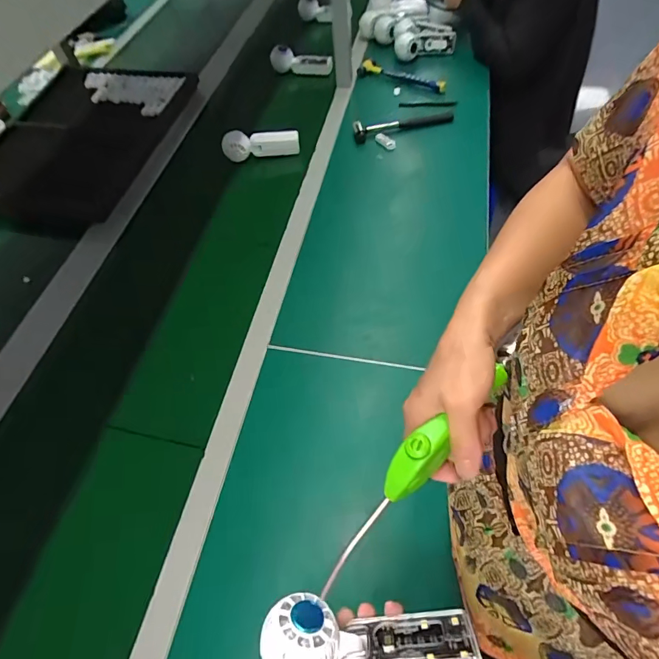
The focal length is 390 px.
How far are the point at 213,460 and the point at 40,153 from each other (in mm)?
1084

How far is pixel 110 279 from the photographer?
3.281 feet

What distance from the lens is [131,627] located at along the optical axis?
48.7 cm

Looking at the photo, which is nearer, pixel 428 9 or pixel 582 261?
pixel 582 261

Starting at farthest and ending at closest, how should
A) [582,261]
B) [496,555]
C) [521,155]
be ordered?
[521,155] > [496,555] > [582,261]

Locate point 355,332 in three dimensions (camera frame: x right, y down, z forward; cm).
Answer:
(4.4, 0.6, 66.2)

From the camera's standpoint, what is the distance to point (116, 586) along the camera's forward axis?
1.668 ft

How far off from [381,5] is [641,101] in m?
1.32

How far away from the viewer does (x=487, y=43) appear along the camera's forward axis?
1.04m

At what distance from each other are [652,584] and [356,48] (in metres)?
1.41

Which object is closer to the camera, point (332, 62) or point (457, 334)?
point (457, 334)

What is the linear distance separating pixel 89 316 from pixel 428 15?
50.93 inches

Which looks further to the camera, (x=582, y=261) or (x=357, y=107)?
(x=357, y=107)

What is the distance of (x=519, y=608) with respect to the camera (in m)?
0.35

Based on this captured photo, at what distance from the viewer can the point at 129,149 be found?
3.774ft

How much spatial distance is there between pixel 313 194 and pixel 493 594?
2.376ft

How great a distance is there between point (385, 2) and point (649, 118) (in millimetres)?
1362

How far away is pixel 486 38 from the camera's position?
1.04 metres

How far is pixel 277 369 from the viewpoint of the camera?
623 mm

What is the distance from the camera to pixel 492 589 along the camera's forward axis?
368 millimetres

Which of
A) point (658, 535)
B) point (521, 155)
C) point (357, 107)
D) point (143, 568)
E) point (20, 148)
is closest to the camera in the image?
point (658, 535)

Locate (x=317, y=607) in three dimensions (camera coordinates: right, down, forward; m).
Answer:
(-0.010, 0.232, 0.329)

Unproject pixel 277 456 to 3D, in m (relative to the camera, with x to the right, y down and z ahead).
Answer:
(-0.078, 0.189, 0.588)
